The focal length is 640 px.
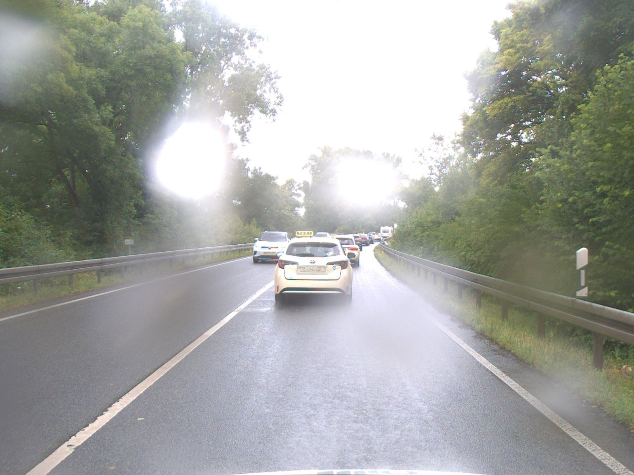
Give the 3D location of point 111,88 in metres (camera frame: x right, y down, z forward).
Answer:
(-7.99, -5.54, 25.14)

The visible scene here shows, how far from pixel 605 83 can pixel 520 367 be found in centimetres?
441

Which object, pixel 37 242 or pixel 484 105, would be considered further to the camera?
pixel 484 105

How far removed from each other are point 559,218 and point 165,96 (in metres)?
20.1

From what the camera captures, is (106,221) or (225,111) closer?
(106,221)

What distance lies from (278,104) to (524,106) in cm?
4569

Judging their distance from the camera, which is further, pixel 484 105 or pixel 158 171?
pixel 158 171

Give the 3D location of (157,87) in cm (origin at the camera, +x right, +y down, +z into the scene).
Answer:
(-623, -560, 2516)

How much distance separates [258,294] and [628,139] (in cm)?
986

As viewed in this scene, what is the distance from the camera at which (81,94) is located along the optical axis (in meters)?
22.2

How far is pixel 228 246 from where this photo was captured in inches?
1739

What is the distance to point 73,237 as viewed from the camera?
24.7 meters

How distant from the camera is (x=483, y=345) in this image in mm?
9503

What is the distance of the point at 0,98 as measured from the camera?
21.4 meters

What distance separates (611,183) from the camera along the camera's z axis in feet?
31.9

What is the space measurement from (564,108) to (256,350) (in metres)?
8.95

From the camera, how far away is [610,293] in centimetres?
857

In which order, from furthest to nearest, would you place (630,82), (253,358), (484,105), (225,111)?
(225,111) → (484,105) → (630,82) → (253,358)

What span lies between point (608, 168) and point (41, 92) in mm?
17024

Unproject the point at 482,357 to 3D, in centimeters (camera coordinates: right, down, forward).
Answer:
(209, 145, 807)

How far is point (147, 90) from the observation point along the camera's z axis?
28413mm

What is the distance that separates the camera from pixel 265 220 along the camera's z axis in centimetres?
7090

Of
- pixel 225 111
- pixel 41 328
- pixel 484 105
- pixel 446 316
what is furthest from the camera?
pixel 225 111
